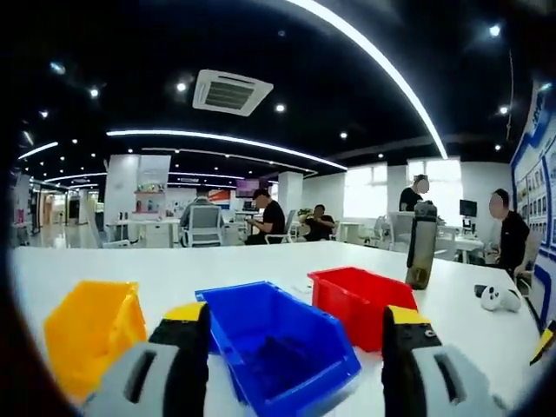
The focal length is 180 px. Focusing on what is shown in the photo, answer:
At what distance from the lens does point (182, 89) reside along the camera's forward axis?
1.680m

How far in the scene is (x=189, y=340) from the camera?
62 mm

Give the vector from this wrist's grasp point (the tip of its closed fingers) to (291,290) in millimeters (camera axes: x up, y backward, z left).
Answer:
(-107, -295, -6)

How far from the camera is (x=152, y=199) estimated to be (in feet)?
9.432

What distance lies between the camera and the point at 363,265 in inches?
25.42

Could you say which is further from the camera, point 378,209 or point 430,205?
point 378,209

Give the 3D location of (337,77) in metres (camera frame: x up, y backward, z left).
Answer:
(1.987, -1.828, -0.641)

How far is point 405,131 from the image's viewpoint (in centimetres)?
295.4

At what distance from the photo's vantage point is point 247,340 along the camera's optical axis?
216 millimetres

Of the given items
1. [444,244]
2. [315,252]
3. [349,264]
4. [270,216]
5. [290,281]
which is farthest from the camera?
[270,216]

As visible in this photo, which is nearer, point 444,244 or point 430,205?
point 430,205

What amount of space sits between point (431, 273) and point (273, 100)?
3.035m

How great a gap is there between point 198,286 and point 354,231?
430.6 cm

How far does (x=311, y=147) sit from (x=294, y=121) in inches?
52.52

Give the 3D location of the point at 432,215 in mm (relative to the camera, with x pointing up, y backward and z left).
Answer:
(25, -369, -367)

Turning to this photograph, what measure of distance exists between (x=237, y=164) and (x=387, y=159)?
4719 mm

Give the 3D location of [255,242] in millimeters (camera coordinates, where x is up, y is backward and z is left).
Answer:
(-244, -2426, 459)

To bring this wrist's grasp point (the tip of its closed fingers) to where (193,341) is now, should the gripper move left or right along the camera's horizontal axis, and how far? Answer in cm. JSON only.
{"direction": "left", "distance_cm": 4.1}

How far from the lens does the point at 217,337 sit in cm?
12.5

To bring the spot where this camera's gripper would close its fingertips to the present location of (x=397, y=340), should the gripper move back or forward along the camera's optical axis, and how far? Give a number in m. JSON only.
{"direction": "back", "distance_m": 0.063}

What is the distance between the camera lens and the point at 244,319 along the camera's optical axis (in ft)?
0.731

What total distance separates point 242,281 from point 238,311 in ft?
0.813

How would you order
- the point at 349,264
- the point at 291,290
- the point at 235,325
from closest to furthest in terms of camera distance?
the point at 235,325, the point at 291,290, the point at 349,264

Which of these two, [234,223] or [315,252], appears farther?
[234,223]

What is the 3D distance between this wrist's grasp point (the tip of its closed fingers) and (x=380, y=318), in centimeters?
13.5

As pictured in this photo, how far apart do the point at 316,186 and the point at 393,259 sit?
5.958 metres

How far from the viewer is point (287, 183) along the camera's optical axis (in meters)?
6.166
